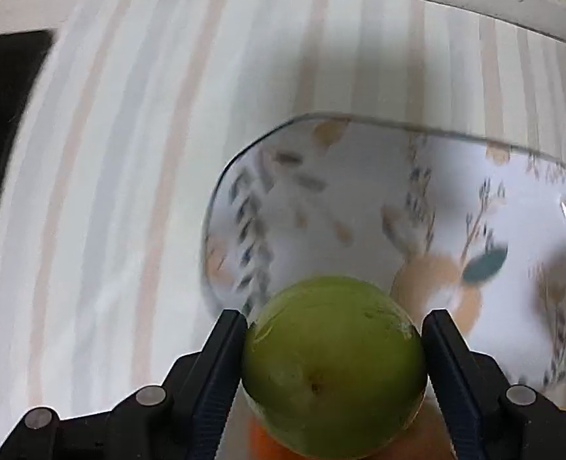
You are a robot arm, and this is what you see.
- green apple pixel: (334, 367)
- striped counter mat pixel: (121, 174)
- depth at the surface at (101, 381): 237mm
- pixel of the floral plate: (383, 187)
